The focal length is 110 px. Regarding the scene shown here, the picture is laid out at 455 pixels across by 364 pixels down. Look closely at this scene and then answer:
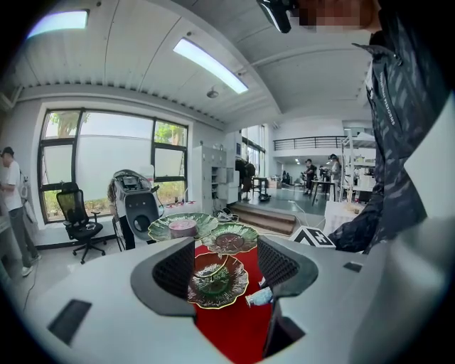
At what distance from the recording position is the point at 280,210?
8.477 feet

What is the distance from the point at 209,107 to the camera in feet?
8.083

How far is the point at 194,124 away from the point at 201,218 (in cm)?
306.0

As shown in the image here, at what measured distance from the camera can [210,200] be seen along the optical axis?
2783 millimetres

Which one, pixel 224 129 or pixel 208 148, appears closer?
pixel 208 148

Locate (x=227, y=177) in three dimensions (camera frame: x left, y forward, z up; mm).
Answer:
(-28, 2899, 173)

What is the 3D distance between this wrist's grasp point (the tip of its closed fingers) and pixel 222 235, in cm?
30.0

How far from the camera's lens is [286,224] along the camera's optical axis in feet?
7.022

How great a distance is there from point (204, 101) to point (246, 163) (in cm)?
228.7

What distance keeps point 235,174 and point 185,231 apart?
3.090 meters

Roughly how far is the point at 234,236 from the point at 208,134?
3.270 metres

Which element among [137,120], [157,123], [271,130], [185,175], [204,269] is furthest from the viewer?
[271,130]

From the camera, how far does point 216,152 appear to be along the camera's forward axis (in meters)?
2.808

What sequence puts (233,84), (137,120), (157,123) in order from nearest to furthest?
(233,84)
(137,120)
(157,123)

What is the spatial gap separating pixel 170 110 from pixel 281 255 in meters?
3.024

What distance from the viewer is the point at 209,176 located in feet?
8.884

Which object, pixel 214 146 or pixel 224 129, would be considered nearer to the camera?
pixel 214 146

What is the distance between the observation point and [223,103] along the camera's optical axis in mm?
2294

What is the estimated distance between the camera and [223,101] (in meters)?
2.234

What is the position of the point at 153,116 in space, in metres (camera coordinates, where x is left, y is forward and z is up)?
(1.756, 2.074, 1.649)

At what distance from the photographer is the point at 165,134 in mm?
2439

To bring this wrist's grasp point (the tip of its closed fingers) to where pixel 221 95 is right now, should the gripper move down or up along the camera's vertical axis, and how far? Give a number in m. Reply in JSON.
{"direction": "up", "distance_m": 2.020}

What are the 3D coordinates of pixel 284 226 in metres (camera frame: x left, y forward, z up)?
(-1.275, 2.084, -0.931)

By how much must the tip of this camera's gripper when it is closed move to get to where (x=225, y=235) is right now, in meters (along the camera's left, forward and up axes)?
(0.009, 0.264, -0.138)

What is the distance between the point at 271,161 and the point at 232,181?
3.367 meters

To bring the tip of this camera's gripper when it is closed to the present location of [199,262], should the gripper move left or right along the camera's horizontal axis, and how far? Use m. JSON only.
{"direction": "left", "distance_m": 0.119}

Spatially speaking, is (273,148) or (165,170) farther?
(273,148)
